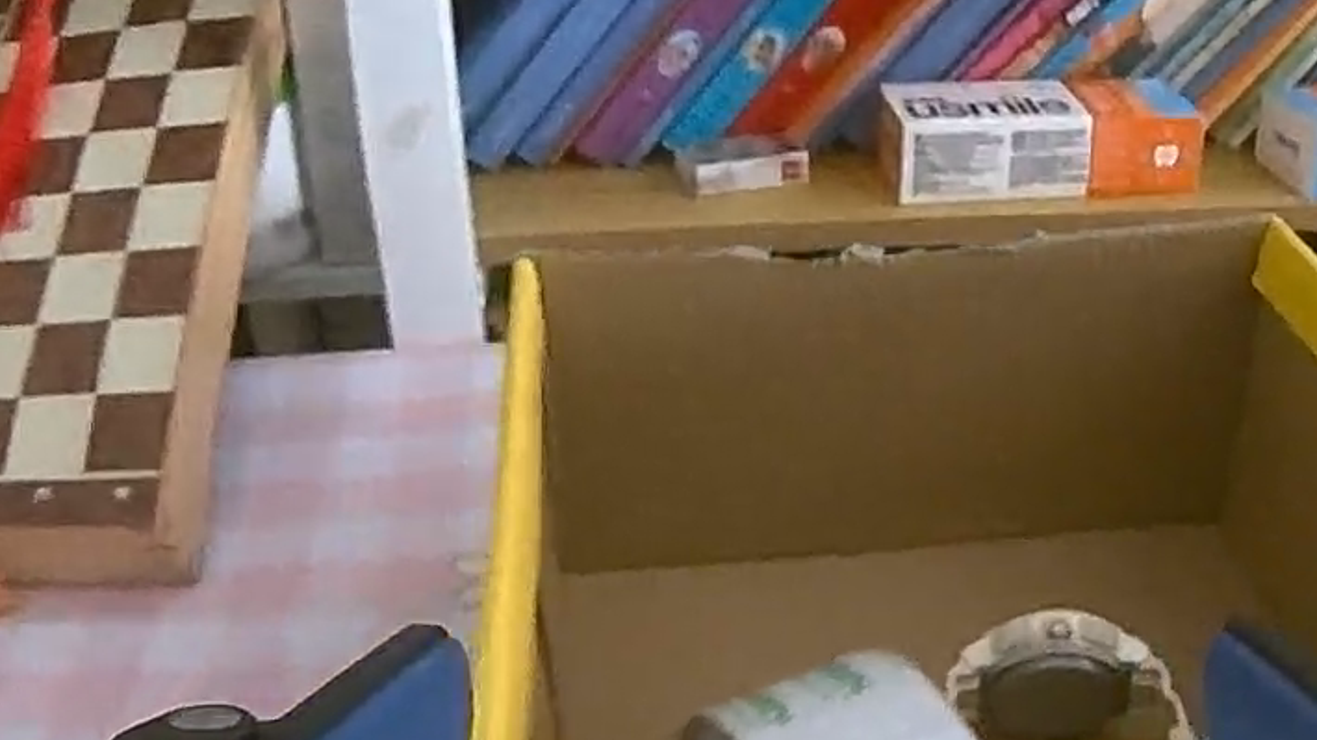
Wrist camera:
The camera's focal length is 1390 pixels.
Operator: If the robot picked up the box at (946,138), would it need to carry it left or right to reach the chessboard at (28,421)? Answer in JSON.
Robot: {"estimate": "left"}
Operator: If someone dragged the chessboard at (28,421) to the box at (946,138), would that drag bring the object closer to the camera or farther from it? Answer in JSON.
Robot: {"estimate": "farther"}
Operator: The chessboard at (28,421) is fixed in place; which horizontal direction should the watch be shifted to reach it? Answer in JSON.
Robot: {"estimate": "left"}
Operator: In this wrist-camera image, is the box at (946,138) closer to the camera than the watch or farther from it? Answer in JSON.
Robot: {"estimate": "farther"}
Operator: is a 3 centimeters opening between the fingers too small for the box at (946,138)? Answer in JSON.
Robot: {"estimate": true}
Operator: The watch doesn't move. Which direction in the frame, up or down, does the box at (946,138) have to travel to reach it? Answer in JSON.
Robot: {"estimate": "down"}
